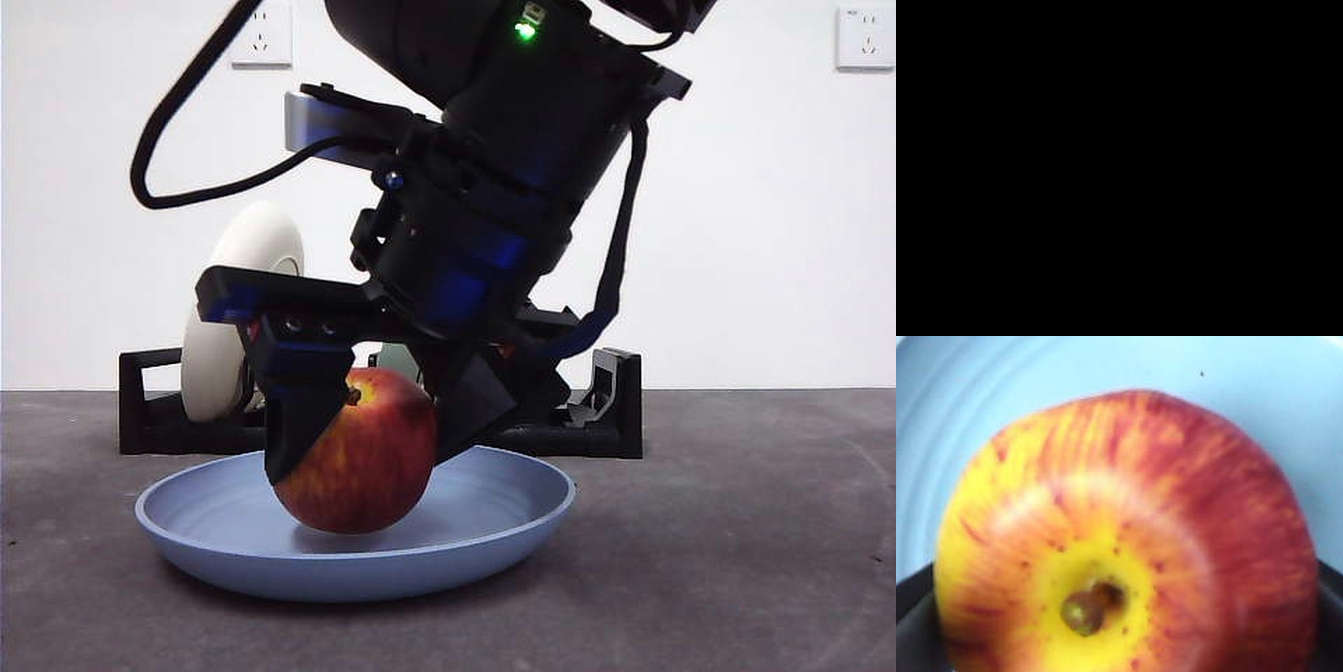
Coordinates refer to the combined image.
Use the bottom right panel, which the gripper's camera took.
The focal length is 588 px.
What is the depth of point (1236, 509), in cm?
8.9
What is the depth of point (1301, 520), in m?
0.10
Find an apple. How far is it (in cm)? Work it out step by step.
Location: (1122, 570)
Endpoints: (935, 577), (1316, 577)
Span in pixels = 1316 − 935 = 381 px
Actual span ≈ 6.2 cm
Depth = focal length × actual span / span in pixels = 588 × 6.2 / 381 = 9.6 cm
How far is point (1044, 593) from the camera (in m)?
0.09
